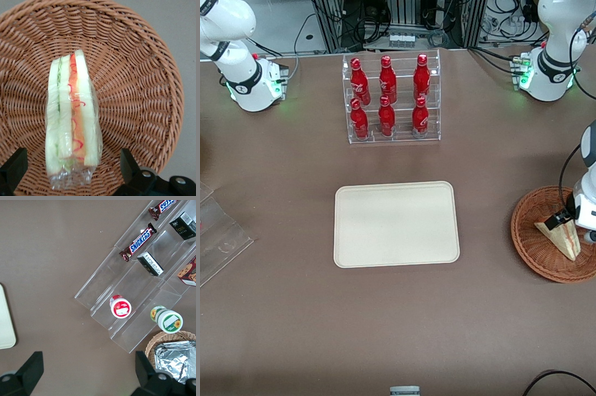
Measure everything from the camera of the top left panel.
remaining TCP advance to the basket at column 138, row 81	8.6 cm
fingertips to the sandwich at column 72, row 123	3.3 cm
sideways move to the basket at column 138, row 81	9.1 cm to the right
